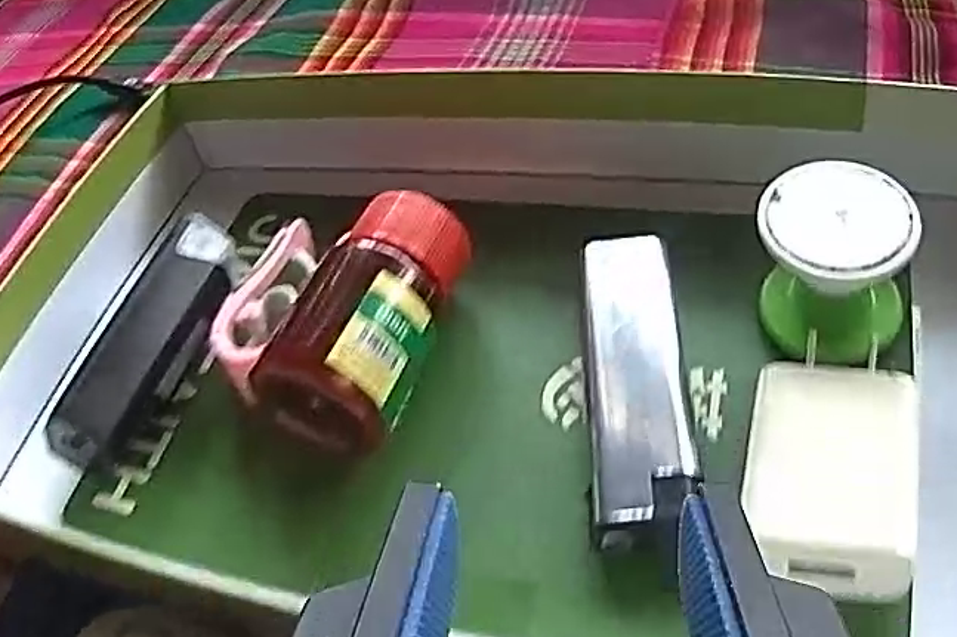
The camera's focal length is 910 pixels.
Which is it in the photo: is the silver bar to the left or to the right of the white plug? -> Left.
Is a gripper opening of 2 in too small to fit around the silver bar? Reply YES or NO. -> NO.
